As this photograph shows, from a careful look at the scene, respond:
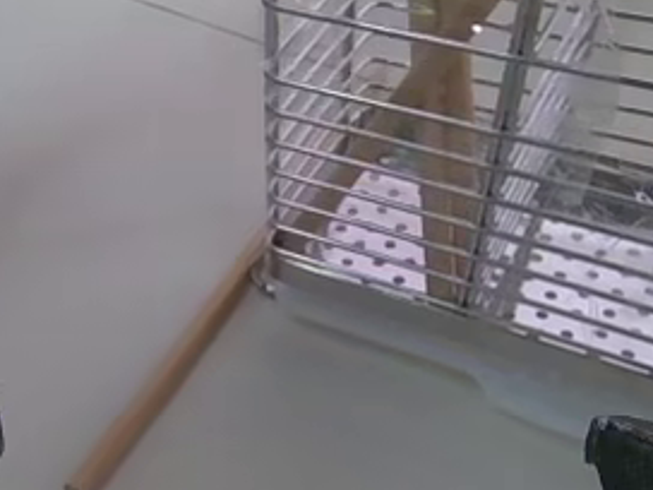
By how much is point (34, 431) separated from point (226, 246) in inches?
3.97

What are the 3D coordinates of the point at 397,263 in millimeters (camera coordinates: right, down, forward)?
(20, 6, 295)

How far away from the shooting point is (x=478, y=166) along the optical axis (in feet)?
0.83

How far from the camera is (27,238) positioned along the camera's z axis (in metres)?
0.34

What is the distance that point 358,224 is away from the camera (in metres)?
0.30

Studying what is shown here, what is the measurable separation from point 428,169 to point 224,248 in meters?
0.09

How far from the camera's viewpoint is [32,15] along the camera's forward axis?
45.9cm

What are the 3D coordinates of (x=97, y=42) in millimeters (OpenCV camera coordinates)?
(-106, -94, 440)

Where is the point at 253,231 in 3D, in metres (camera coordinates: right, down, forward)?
(-0.027, -0.005, 0.346)

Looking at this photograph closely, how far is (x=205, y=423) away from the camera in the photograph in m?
0.28

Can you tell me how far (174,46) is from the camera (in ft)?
1.44

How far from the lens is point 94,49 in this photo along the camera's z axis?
1.432 ft

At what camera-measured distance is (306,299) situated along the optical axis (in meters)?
0.32

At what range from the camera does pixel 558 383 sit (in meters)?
0.29
